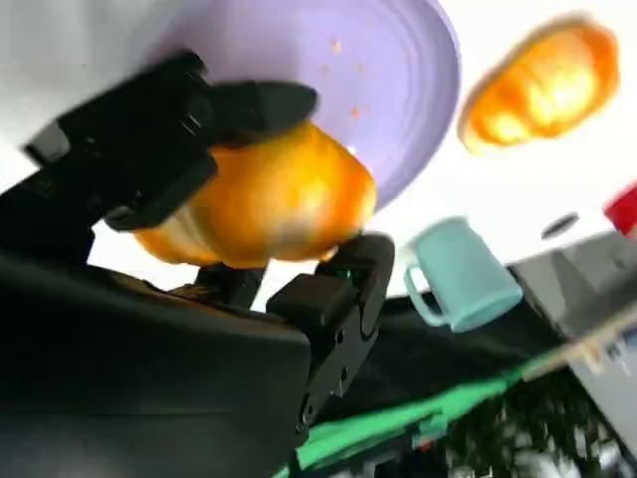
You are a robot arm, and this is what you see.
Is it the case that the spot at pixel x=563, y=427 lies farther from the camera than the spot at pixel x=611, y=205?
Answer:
yes
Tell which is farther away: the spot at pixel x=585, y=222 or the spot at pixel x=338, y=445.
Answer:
spot at pixel x=338, y=445
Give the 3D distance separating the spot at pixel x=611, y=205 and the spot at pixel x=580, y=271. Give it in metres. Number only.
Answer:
1.444
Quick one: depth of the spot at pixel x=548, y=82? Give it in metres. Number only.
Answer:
0.234
